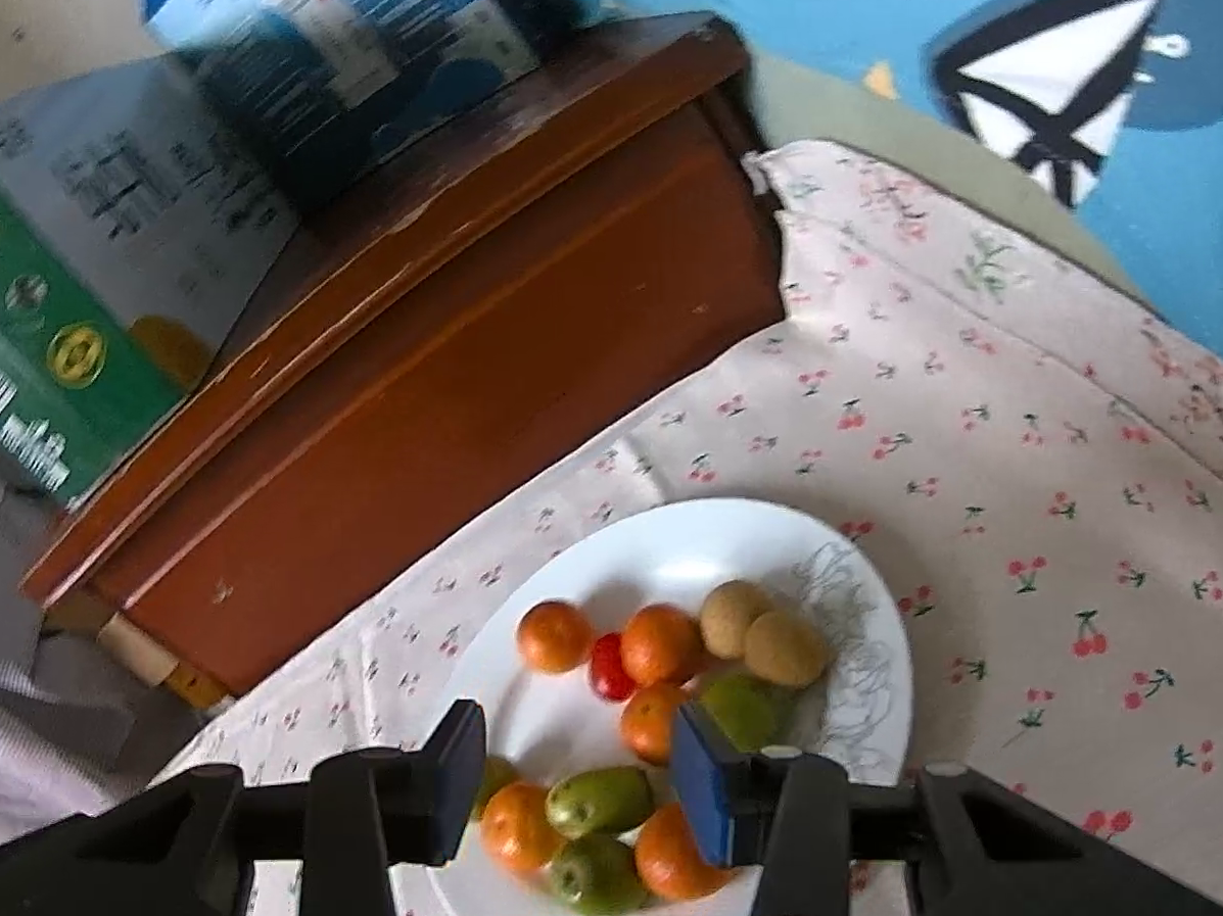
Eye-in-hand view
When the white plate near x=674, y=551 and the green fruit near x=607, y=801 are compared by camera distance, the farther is the white plate.
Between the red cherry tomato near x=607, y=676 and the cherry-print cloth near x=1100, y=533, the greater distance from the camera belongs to the red cherry tomato.
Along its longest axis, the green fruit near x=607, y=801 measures 3.6 centimeters.
